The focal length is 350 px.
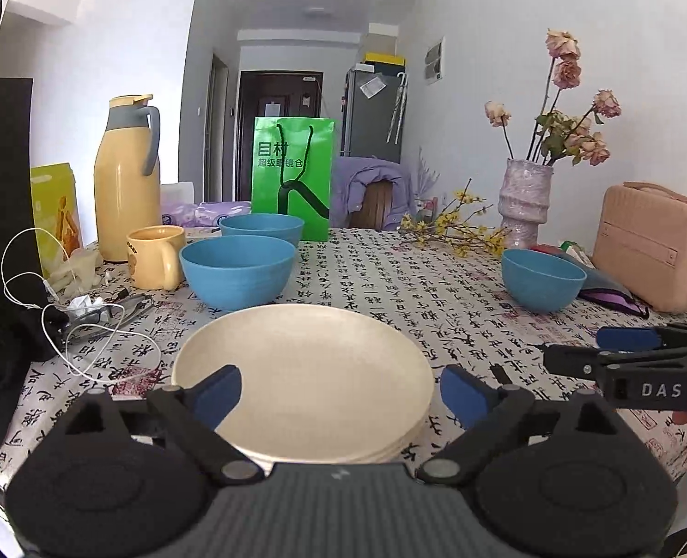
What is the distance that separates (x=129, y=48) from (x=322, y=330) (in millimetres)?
3179

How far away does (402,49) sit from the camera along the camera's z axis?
9.664ft

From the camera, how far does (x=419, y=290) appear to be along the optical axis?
50.9 cm

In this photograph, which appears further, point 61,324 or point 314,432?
point 61,324

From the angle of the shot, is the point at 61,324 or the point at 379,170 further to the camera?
the point at 379,170

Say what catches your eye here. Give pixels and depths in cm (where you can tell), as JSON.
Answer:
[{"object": "pink case", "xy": [651, 245]}, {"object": "green bag", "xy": [293, 175], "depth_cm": 68.7}, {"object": "yellow thermos", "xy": [124, 184], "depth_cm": 49.6}, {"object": "yellow mug", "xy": [157, 256], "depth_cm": 41.7}]

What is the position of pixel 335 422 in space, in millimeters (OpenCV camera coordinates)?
(-6, 101, 230)

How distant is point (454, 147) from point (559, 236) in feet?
3.66

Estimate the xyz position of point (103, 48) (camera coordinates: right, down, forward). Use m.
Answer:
(-2.096, -2.031, 1.949)

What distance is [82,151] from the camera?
7.396 feet

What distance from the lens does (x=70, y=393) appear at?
21.9 cm

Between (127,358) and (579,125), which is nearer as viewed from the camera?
(127,358)

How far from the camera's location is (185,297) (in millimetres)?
426

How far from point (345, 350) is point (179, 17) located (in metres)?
3.11

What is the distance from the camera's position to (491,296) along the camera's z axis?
0.51 metres

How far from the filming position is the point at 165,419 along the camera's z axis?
0.07 m

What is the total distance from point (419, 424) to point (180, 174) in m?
2.96

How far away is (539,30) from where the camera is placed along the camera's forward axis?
0.96m
